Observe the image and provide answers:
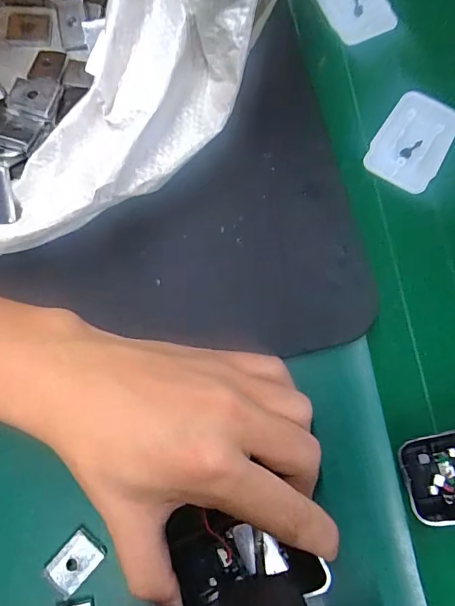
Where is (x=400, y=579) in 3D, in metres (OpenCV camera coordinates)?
(0.090, 0.144, 0.231)

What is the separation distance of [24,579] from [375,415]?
0.677 ft

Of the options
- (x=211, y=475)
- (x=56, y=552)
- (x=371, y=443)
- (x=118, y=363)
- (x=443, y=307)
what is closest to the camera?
(x=211, y=475)

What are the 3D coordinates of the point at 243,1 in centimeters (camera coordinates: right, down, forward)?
(0.8, -14.8, 21.7)

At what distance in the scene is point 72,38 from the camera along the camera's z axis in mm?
292

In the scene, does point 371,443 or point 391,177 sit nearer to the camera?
point 371,443

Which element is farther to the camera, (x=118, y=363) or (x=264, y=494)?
(x=118, y=363)

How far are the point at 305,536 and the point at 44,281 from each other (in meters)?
0.189

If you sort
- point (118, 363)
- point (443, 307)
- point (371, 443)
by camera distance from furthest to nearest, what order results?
point (443, 307) → point (371, 443) → point (118, 363)

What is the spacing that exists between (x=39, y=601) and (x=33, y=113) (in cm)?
27.2

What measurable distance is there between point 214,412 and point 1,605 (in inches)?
6.37

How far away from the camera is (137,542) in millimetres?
192

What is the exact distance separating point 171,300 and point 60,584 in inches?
6.23

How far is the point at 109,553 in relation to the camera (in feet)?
0.752

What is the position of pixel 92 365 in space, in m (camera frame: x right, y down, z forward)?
(-0.059, 0.027, 0.194)

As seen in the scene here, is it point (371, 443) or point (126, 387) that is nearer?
point (126, 387)

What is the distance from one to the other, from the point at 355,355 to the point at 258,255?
8.1 cm

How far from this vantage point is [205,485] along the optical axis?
172 mm

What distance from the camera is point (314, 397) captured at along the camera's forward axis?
25.7 centimetres

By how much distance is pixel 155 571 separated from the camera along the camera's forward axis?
193 mm

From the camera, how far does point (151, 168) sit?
0.234 metres

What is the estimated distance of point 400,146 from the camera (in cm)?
29.2

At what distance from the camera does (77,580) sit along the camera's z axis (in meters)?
0.225
